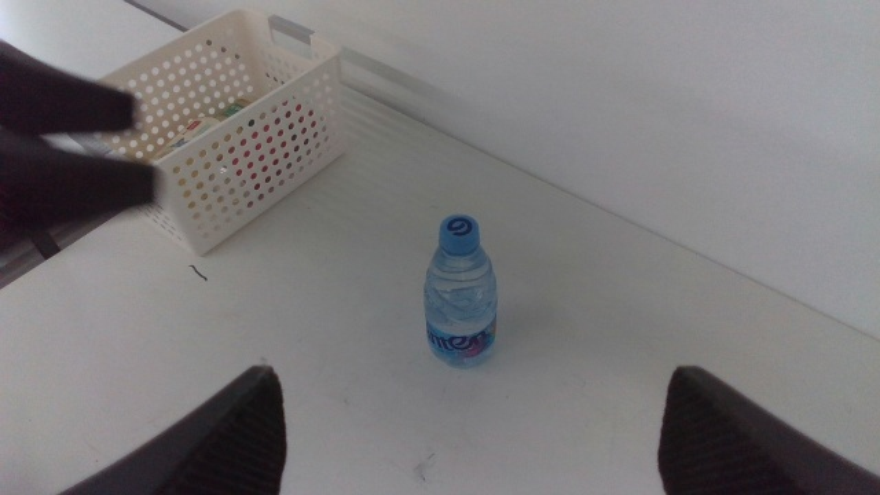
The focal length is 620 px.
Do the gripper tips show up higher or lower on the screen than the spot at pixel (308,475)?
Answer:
higher
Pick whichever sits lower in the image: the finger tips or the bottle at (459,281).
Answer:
the finger tips
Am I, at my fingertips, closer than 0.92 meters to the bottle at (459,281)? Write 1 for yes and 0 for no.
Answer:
1
